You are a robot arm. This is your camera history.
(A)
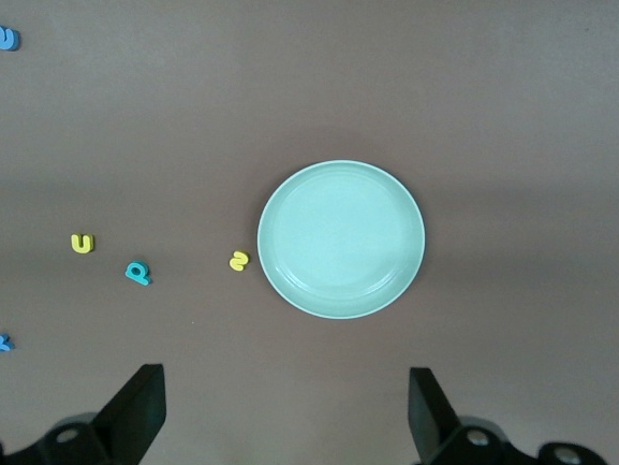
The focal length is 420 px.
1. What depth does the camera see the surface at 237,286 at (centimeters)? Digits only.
54.2
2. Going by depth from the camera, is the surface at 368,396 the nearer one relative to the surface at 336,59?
no
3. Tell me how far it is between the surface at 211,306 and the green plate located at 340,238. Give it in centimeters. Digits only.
19.4
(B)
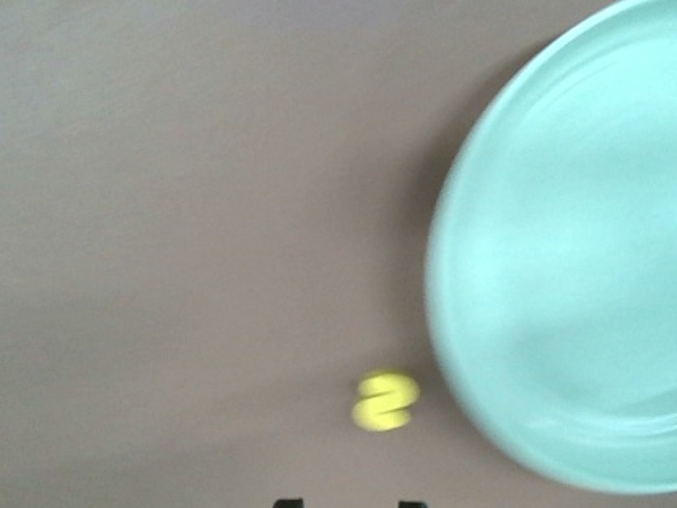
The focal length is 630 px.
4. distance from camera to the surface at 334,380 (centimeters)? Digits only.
26.5
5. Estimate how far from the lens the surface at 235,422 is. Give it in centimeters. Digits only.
27.0
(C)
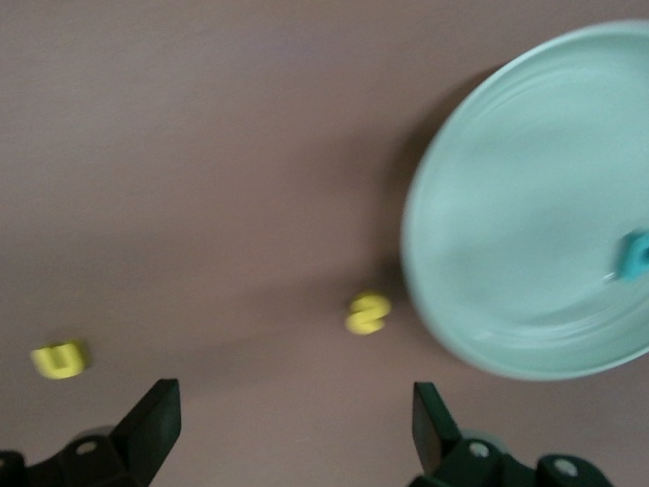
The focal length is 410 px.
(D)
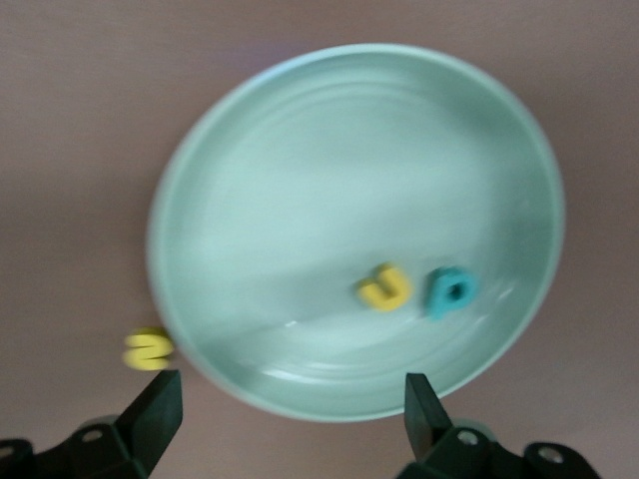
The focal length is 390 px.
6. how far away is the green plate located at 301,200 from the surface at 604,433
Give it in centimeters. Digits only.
30.0
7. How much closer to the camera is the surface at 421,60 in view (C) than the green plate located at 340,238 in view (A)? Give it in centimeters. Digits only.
30.1
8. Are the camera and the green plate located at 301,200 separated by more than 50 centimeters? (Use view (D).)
no
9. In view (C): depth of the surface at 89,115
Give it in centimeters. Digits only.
21.6
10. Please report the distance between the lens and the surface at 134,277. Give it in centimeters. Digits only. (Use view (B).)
25.4
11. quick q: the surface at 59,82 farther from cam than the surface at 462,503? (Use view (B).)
no
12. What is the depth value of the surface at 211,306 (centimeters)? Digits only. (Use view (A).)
55.4
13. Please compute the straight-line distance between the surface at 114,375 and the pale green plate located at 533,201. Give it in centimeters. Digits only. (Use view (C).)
29.0
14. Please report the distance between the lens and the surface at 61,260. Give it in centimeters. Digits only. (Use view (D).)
19.7
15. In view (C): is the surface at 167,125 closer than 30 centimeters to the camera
yes
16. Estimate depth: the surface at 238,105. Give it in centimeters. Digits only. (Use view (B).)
23.9
